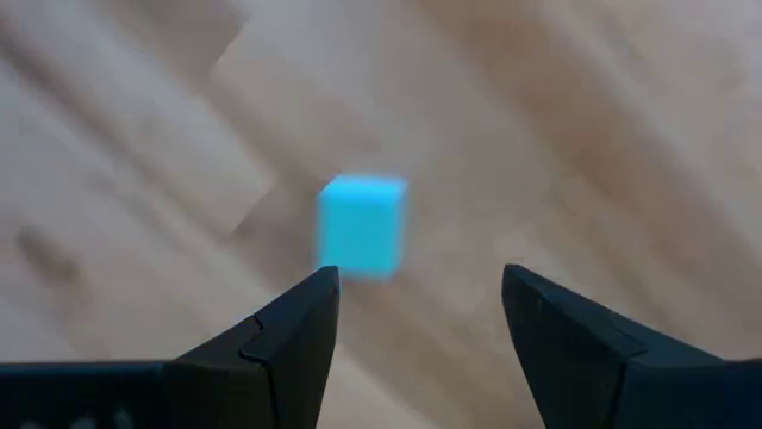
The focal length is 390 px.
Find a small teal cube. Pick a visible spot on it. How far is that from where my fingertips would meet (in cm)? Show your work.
Where the fingertips would meet: pixel (427, 282), depth ≈ 10.9 cm
Small teal cube: pixel (361, 224), depth ≈ 14.4 cm
Forward = object depth − fingertip depth = 14.4 − 10.9 = 3.5 cm
Right of the fingertips ≈ -2.1 cm
Down from the fingertips ≈ -1.5 cm
Total distance = √(forward² + right² + down²) = √(3.5² + (-2.1)² + (-1.5)²) = 4.3 cm
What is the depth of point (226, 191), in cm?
17.4
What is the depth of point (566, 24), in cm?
15.1
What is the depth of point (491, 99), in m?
0.16
